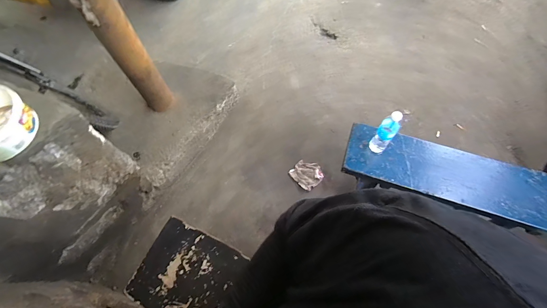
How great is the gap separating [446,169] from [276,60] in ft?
4.149

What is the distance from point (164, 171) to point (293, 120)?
78.4 centimetres

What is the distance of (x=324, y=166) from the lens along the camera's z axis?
1.556 m

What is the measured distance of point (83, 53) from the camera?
1.748 metres

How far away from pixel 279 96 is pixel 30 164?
126.4 cm

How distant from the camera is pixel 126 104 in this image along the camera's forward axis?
153.5 cm

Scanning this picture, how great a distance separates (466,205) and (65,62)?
7.532 feet

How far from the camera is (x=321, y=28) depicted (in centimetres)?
204.7

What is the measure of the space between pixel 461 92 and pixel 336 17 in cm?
103.7

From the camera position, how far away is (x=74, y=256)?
1.132 metres

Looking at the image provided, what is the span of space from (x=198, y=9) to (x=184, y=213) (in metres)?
1.612

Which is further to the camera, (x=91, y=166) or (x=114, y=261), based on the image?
(x=114, y=261)

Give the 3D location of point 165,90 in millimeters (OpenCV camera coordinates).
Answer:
(-583, -338, 1436)

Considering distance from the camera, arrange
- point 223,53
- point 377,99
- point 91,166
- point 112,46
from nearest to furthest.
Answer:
point 91,166
point 112,46
point 377,99
point 223,53

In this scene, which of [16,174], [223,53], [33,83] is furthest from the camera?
[223,53]

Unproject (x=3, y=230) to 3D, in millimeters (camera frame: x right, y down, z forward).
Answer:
(-824, 232, 798)

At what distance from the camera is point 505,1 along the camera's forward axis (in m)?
2.046

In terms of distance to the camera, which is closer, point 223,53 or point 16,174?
point 16,174

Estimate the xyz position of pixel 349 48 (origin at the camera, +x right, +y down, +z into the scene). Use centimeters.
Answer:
(55.1, -77.1, 197.8)

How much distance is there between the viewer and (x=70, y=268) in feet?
3.774

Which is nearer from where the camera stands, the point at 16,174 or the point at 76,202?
the point at 16,174

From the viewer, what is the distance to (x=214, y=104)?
5.076 ft

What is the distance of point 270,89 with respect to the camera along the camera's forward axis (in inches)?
68.62
